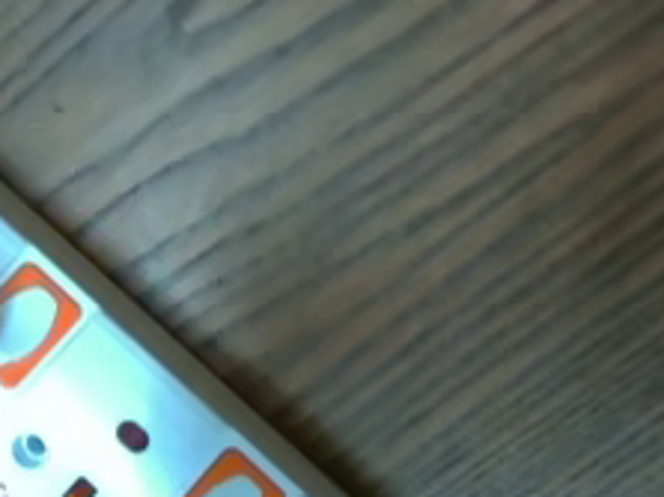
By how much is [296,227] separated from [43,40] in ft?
0.22

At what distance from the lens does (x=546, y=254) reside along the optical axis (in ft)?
0.65

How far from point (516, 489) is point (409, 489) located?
22mm

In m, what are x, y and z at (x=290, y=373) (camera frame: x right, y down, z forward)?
(-0.009, 0.027, 0.206)

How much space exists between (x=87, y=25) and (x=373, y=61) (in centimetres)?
6.0

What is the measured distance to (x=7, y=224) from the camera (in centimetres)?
18.7

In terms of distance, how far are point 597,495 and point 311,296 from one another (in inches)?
2.80

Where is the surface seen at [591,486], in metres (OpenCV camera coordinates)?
(0.052, 0.049, 0.205)

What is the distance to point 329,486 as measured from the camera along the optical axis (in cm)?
20.1

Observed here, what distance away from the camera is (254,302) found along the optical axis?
0.20 metres

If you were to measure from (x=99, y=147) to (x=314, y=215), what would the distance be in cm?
4.8

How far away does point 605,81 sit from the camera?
0.19m

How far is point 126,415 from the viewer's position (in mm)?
184

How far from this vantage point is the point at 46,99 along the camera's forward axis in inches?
7.98

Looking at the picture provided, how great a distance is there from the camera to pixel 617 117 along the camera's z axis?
0.20m

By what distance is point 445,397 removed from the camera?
0.20 metres

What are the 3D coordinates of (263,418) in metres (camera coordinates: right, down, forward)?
(-0.015, 0.037, 0.208)

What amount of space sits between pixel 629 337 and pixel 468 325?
0.102 ft
